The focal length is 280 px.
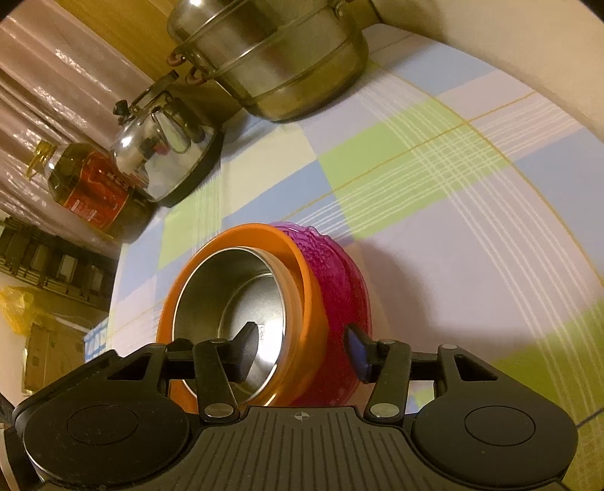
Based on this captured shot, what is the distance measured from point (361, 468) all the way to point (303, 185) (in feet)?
1.09

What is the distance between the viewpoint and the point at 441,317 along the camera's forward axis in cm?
19.1

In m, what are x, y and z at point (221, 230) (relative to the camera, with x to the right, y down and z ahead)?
(-0.118, -0.046, 0.411)

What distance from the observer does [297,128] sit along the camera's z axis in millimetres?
416

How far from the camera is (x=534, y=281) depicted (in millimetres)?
156

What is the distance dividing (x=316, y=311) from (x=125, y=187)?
606 mm

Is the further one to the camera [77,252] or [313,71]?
[77,252]

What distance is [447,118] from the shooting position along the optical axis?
0.857 feet

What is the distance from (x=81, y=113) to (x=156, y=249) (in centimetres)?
135.6

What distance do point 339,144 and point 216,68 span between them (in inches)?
9.35

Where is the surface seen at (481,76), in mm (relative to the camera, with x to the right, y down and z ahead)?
(237, -240, 253)

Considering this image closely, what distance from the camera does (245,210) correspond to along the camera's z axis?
15.55 inches

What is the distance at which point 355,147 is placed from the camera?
0.32 meters

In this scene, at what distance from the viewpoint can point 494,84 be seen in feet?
0.78

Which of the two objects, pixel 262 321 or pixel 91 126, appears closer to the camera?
pixel 262 321

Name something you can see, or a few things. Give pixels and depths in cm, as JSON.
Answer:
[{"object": "magenta bowl", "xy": [339, 280], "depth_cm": 18.4}, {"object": "oil bottle", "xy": [86, 185], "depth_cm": 47.0}]

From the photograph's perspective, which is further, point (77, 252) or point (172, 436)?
point (77, 252)

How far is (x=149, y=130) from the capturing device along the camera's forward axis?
0.43 metres
